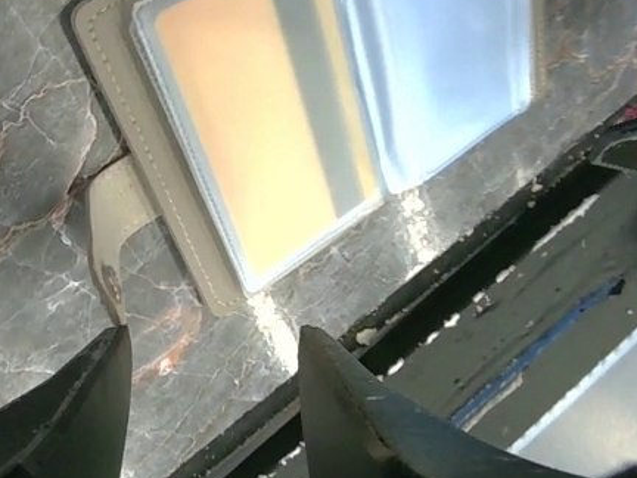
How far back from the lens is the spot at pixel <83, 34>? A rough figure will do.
About 15 cm.
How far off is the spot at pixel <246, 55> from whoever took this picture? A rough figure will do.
18 cm from the camera.
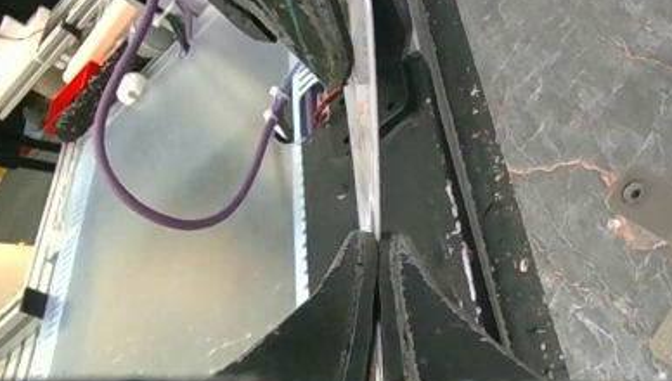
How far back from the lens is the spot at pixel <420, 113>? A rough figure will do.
About 47 cm.
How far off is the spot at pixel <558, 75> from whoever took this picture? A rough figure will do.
40 cm from the camera.
